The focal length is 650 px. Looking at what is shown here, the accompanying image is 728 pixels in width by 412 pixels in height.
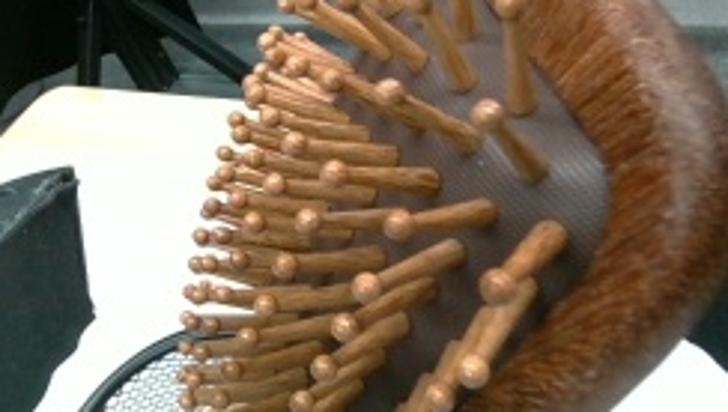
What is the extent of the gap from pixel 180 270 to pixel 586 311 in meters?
0.299

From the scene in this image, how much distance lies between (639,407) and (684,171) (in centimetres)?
21.8

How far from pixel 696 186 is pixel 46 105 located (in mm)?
564

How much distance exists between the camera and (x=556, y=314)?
6.2 cm

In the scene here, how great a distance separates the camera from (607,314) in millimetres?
69

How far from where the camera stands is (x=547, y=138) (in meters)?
0.065

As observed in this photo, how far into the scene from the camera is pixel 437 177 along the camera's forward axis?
7.6 cm

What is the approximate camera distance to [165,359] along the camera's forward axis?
191 millimetres

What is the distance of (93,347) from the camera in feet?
1.067

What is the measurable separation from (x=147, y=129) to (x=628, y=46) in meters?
0.440

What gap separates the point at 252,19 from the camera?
1662 mm

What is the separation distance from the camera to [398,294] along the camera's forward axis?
0.076 meters

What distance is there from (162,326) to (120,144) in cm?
18.6

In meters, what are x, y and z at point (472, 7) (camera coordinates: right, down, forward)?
(0.013, -0.023, 0.076)

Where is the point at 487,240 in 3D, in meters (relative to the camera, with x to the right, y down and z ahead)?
(0.013, 0.003, 0.071)

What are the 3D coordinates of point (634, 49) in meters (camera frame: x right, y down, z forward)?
(0.026, -0.015, 0.064)

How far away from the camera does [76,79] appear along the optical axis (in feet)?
4.983
